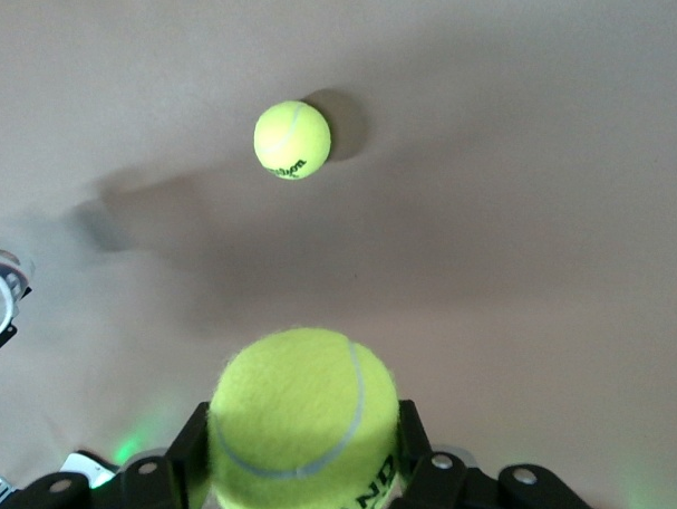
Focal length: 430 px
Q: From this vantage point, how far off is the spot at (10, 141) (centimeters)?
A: around 55.7 centimeters
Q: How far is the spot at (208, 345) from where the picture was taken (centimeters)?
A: around 63.6 centimeters
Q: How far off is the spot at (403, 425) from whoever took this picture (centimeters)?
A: around 13.5 centimeters
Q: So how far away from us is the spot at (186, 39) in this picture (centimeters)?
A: around 41.2 centimeters
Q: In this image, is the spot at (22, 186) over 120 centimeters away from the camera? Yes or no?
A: no
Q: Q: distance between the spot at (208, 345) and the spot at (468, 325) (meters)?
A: around 0.380 meters
